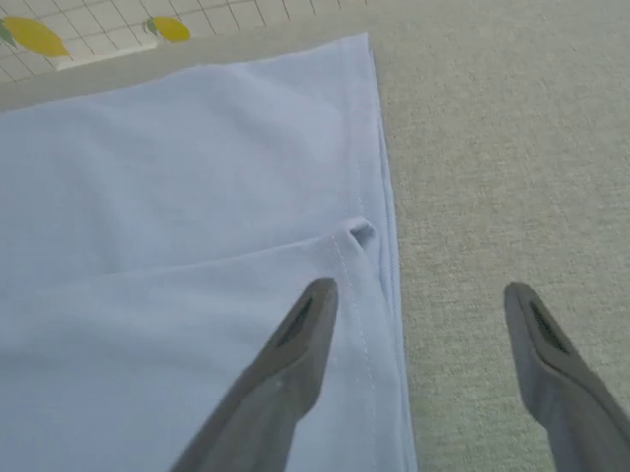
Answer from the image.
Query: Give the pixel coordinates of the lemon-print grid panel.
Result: <27, 5>
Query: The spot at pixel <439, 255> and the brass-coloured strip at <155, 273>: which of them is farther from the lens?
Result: No brass-coloured strip in view
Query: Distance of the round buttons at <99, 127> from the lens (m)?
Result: No round buttons in this image
